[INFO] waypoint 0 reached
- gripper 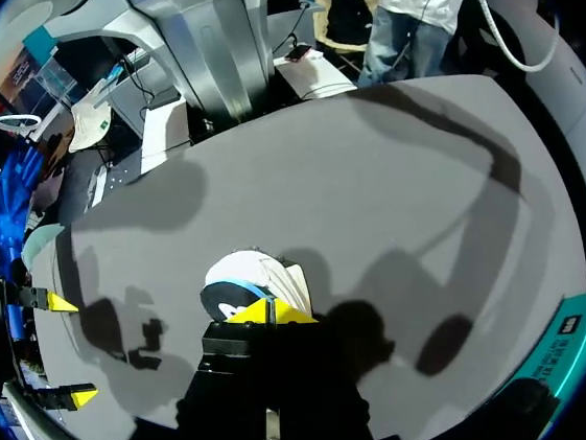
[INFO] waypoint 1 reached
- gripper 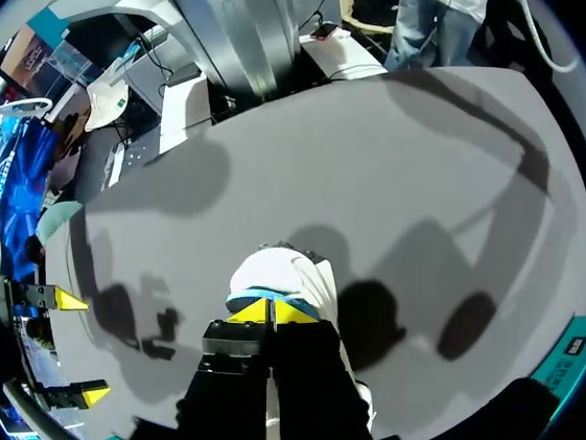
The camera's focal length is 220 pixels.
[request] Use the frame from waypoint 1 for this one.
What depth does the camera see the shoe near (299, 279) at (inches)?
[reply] 6
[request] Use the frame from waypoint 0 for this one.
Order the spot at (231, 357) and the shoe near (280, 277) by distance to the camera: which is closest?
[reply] spot at (231, 357)
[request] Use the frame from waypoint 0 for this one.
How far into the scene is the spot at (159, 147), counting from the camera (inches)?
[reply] 26
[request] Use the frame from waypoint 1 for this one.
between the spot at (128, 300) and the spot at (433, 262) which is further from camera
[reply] spot at (128, 300)
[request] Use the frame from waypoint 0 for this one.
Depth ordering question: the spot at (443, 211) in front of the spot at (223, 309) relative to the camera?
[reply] Nope.
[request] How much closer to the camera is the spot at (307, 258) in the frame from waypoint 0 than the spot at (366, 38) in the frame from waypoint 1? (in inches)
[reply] 32
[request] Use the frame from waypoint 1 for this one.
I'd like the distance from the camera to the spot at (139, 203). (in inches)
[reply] 13
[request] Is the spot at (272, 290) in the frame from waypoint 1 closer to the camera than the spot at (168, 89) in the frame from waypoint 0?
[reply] Yep.
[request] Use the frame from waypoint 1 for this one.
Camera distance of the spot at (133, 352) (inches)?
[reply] 10
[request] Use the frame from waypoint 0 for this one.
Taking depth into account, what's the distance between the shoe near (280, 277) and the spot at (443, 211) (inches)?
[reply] 10
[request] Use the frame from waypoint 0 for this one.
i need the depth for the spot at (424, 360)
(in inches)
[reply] 8
